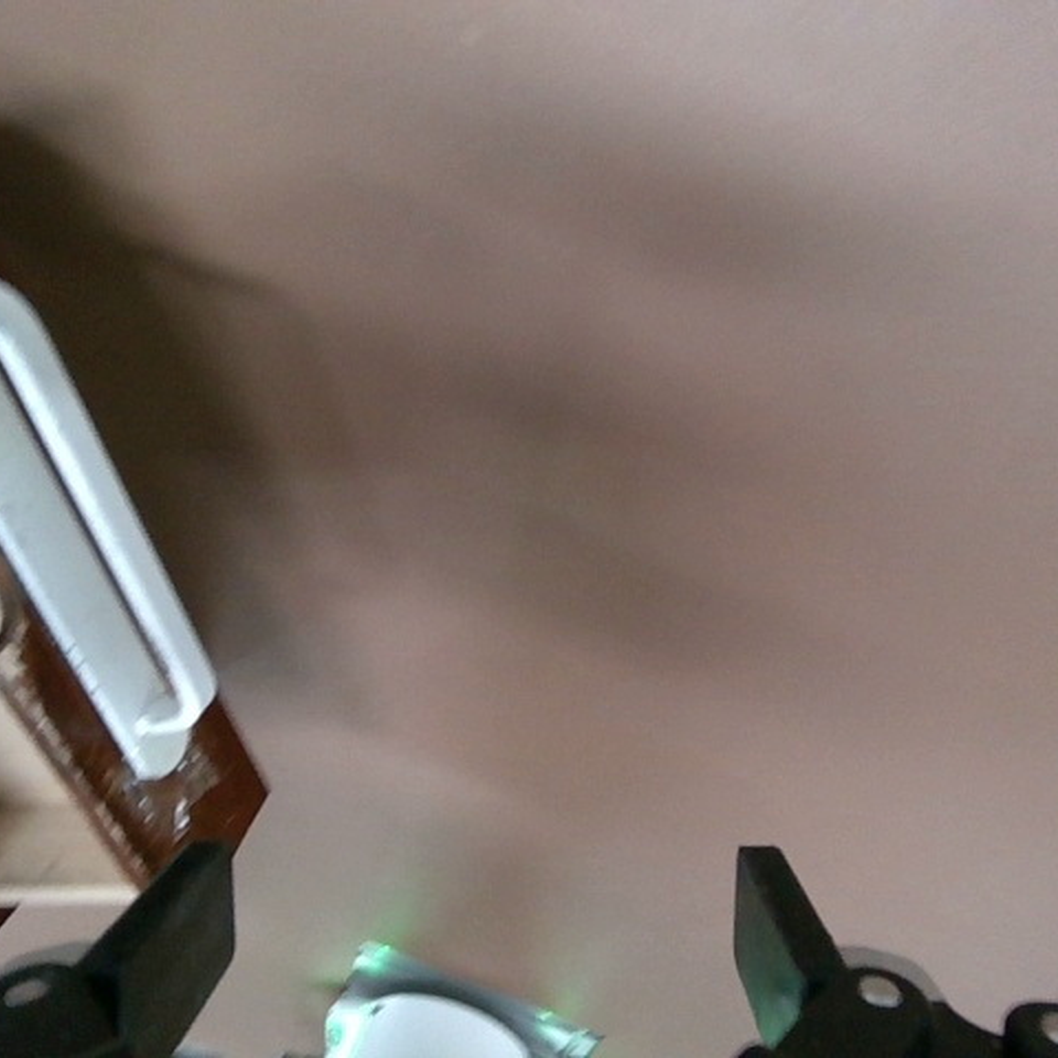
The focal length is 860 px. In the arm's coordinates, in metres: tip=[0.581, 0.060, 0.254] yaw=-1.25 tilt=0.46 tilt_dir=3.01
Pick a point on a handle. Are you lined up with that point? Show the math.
Handle: at (40, 521)
Spot straight below the gripper: (635, 345)
Offset right in the image ≈ -0.194 m
Offset up in the image ≈ -0.027 m
Image right, in the arm's axes = (cos(yaw), sin(yaw)) = (cos(-1.25), sin(-1.25)) = (0.315, -0.949)
Image up, in the arm's axes = (-sin(yaw), cos(yaw)) = (0.949, 0.315)
Move = offset right × image right + offset up × image up = -0.194 × (0.315, -0.949) + (-0.027) × (0.949, 0.315) = (-0.087, 0.176) m
Target = tip + move = (0.581, 0.060) + (-0.087, 0.176) = (0.494, 0.236) m
Length of the move = √((-0.087)² + 0.176²) = 0.196 m
Lined up (within 0.02 m)? 0.196 ≥ 0.02, so no
